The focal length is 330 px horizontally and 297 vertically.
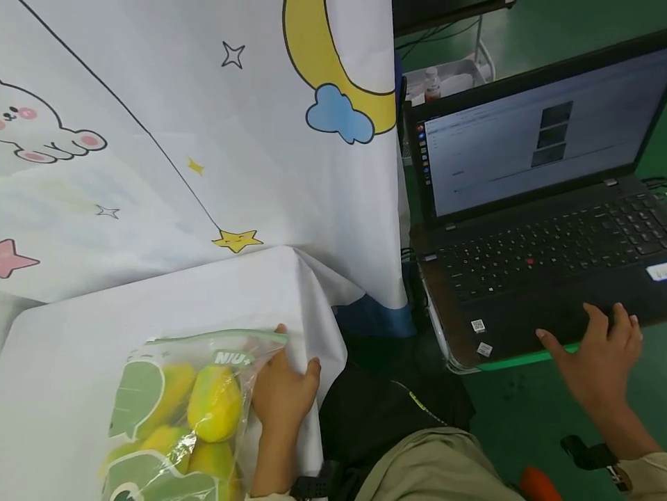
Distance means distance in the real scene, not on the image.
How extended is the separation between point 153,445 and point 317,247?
420 mm

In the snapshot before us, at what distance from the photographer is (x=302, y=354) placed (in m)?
0.494

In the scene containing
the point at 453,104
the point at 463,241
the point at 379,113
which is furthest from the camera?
the point at 463,241

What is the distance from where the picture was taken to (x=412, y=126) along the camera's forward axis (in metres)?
0.424

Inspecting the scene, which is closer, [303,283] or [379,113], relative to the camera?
[379,113]

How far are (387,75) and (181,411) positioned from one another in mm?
482

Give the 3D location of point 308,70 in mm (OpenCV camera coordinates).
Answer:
(-26, -212, 349)

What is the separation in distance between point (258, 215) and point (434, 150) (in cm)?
29.1

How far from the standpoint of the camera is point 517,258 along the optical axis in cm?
51.0

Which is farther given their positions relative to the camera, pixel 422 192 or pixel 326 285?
pixel 326 285

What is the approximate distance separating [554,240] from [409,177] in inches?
10.30

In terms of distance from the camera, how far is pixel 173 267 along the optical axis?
2.234 feet

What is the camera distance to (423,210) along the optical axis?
550 mm

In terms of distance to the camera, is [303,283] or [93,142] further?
[303,283]

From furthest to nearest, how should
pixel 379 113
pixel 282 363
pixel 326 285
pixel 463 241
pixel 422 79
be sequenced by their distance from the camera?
pixel 422 79
pixel 326 285
pixel 463 241
pixel 282 363
pixel 379 113

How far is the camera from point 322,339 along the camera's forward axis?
0.571 m

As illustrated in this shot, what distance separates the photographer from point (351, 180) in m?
0.439

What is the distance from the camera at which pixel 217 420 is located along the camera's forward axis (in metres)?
0.420

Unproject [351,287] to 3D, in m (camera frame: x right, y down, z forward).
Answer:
(0.042, 0.092, 0.724)

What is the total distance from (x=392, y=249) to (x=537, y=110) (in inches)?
11.53

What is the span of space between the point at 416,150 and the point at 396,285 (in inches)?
11.76

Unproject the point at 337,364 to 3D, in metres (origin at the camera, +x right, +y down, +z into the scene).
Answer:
(0.008, 0.215, 0.557)

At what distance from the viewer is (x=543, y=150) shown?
0.472m
